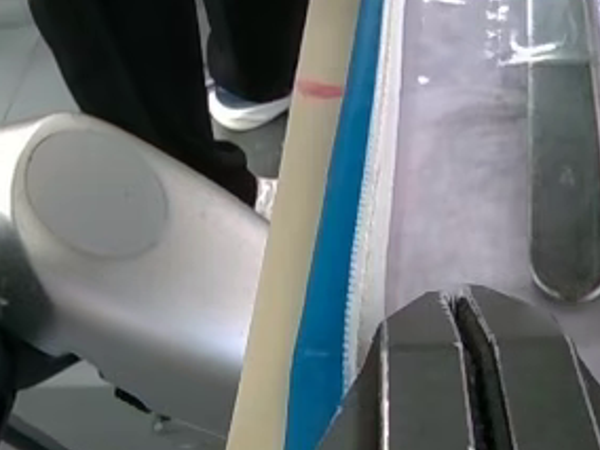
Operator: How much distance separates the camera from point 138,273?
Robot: I'd estimate 30.6 centimetres.
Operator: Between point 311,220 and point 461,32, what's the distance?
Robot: Roughly 3.9 centimetres.
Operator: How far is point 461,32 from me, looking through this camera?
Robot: 13.0 centimetres.
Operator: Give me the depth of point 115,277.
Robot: Looks like 29.9 centimetres.
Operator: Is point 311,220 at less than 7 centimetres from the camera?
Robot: no
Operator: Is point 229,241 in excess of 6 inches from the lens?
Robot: yes
